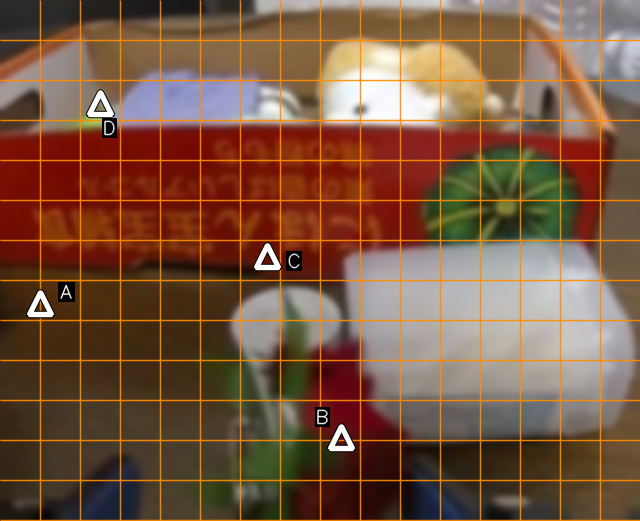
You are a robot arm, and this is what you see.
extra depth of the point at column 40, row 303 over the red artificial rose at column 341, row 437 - 5.7 inches
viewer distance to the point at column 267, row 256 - 10.4 inches
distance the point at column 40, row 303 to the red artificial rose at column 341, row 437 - 7.5 inches
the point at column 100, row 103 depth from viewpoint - 18.8 inches
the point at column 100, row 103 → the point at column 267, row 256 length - 11.2 inches
